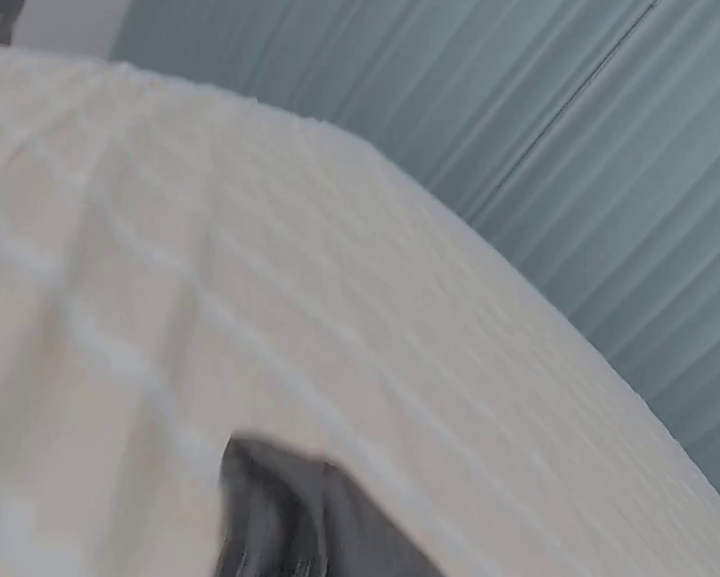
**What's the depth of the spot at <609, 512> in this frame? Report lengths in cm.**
36.2

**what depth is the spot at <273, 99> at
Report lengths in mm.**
1643

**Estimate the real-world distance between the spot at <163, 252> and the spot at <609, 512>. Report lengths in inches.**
16.5

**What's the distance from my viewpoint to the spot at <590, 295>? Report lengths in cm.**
134.5

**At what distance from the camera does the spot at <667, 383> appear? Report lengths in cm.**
127.6

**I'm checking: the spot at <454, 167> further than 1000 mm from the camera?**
yes

